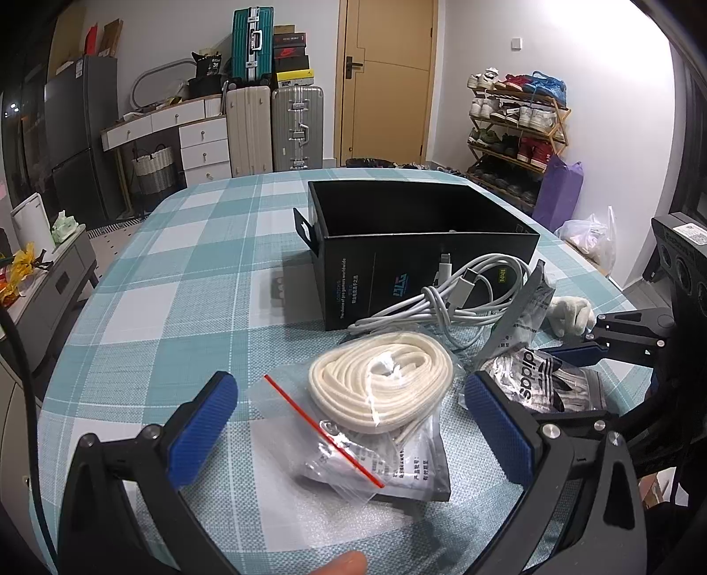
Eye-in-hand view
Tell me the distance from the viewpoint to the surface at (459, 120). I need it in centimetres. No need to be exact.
188

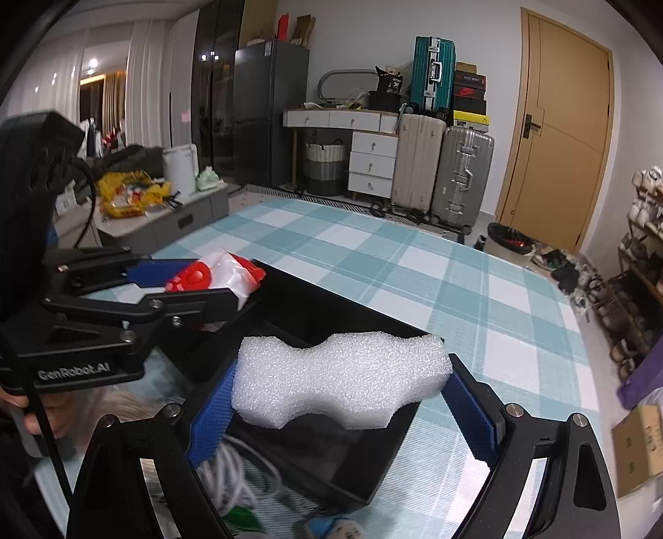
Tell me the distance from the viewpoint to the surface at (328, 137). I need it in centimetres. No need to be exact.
217

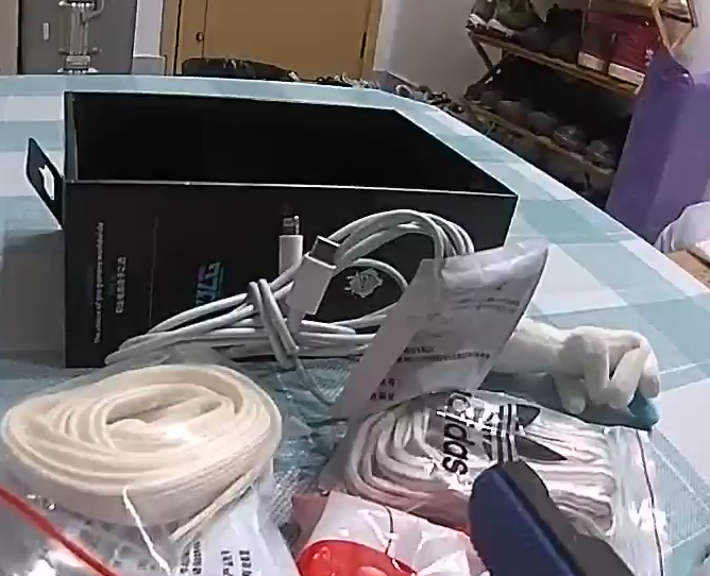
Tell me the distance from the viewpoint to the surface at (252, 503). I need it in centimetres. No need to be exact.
17

